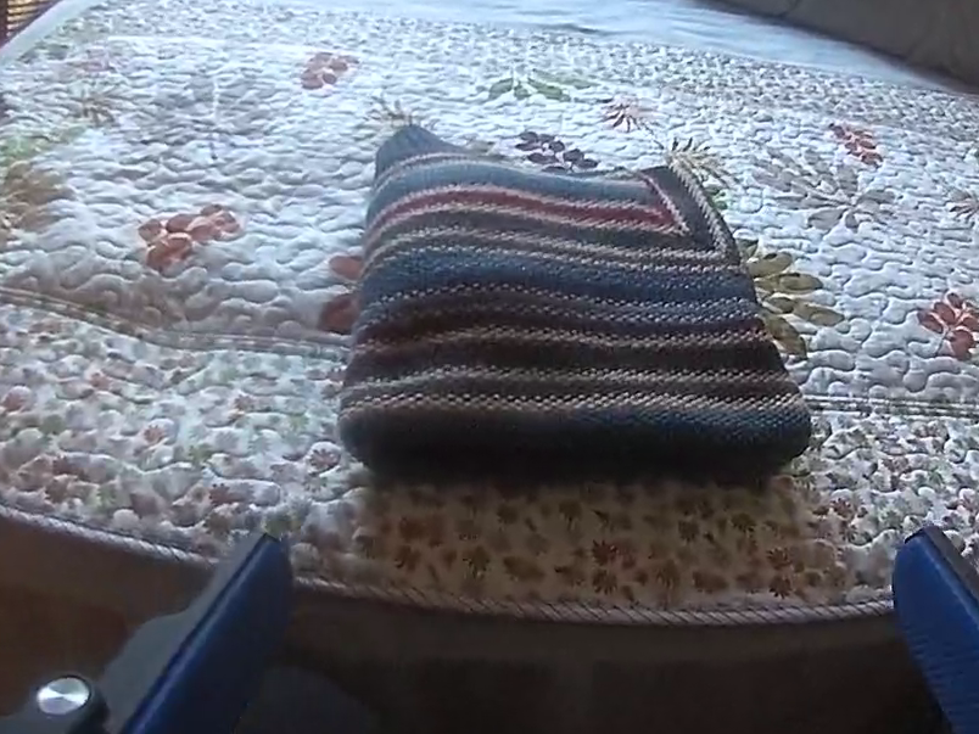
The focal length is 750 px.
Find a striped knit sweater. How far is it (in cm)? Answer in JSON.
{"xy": [542, 325], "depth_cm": 40.5}
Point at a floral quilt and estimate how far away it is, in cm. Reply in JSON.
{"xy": [82, 309], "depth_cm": 41.1}
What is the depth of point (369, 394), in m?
0.359
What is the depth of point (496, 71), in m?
0.812
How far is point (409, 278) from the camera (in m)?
0.398
